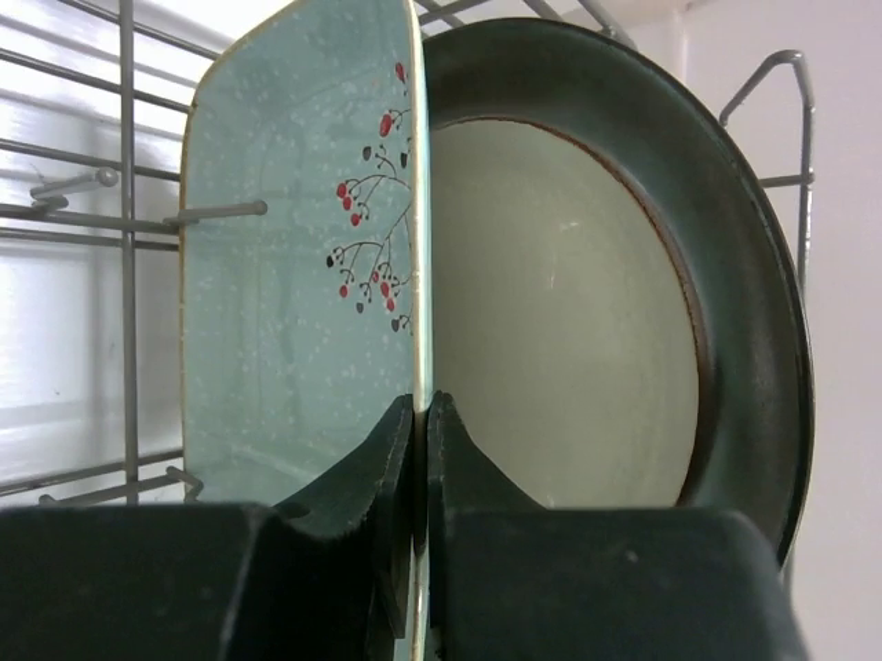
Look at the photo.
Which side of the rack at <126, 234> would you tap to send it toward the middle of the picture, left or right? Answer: left
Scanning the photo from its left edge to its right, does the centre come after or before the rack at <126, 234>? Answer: after
